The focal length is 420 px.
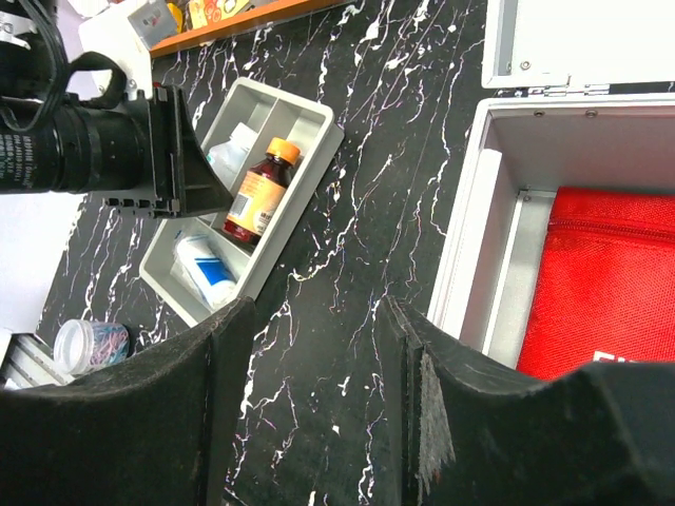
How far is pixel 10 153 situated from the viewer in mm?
225

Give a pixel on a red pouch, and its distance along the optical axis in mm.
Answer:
[612, 286], 229 mm

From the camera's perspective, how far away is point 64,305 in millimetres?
573

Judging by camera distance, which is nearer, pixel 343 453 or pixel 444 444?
pixel 444 444

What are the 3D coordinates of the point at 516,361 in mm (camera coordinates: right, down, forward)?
(117, 68, 271)

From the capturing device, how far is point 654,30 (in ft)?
0.601

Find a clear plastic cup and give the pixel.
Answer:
(90, 342)

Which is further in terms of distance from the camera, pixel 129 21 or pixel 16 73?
pixel 129 21

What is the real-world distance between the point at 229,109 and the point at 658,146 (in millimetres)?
374

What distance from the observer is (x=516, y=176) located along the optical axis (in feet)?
0.881

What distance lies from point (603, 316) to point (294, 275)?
0.792ft

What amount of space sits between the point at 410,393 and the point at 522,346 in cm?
19.1

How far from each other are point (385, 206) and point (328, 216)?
0.182 feet

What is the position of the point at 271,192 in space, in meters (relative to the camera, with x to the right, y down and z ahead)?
(-0.059, -0.058, 0.370)

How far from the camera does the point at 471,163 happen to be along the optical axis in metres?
0.196

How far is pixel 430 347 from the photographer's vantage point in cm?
9.3

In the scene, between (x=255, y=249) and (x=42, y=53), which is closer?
(x=42, y=53)

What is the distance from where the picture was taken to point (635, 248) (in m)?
0.226

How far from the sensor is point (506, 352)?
0.275 meters
